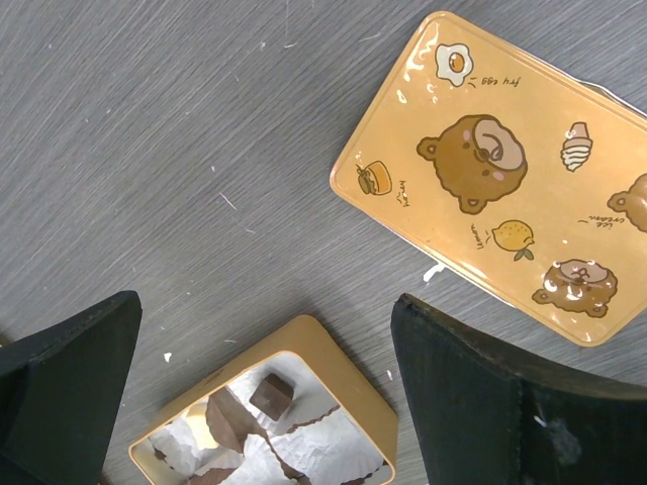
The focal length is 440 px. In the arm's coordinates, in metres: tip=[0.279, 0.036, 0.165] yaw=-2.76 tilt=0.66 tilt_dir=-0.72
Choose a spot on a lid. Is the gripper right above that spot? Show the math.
Lid: pixel (491, 164)
Where the gripper would land: (342, 211)
Gap right in the image ≈ 0.083 m
Gap up in the image ≈ 0.036 m
Image right, in the arm's axes = (cos(yaw), sin(yaw)) = (cos(-2.76), sin(-2.76)) = (-0.928, -0.372)
Image up, in the arm's axes = (-sin(yaw), cos(yaw)) = (0.372, -0.928)
Move = gap right × image right + gap up × image up = 0.083 × (-0.928, -0.372) + 0.036 × (0.372, -0.928) = (-0.064, -0.064) m
New position = tip + move = (0.279, 0.036) + (-0.064, -0.064) = (0.215, -0.028) m
Distance to move = √((-0.064)² + (-0.064)²) = 0.091 m
Lined up (within 0.02 m)? 0.091 ≥ 0.02, so no
